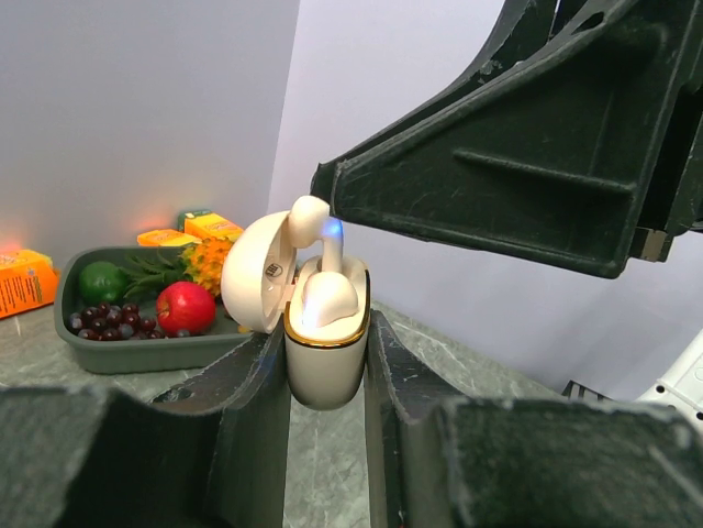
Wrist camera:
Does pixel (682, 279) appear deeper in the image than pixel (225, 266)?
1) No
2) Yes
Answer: 2
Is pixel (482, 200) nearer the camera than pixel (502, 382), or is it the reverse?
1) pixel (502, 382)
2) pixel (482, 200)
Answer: 2
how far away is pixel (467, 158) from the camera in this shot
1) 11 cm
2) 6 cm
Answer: 1
